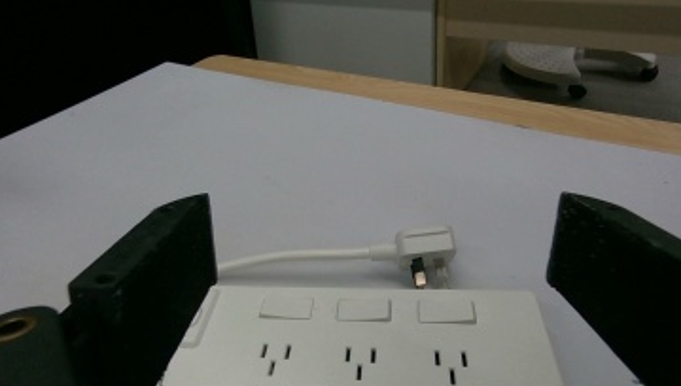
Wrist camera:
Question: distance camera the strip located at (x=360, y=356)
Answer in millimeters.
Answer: The strip located at (x=360, y=356) sits about 206 mm away.

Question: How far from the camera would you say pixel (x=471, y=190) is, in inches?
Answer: 13.1 in or so.

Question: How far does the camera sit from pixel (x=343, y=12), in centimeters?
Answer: About 150.9 cm from the camera.

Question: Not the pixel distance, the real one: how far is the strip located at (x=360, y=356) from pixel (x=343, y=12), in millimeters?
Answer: Close to 1505 mm.

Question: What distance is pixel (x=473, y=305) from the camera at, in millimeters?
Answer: The depth is 220 mm.

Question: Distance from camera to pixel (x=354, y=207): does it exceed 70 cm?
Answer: no

